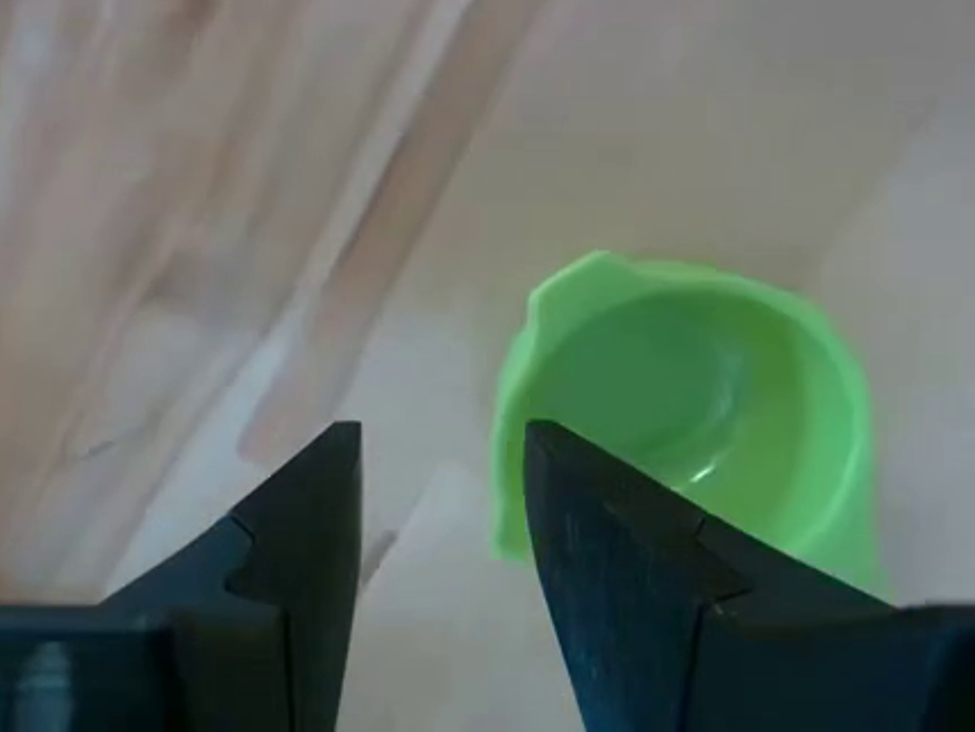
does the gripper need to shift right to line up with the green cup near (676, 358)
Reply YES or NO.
YES.

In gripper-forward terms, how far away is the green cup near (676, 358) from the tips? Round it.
4 cm.

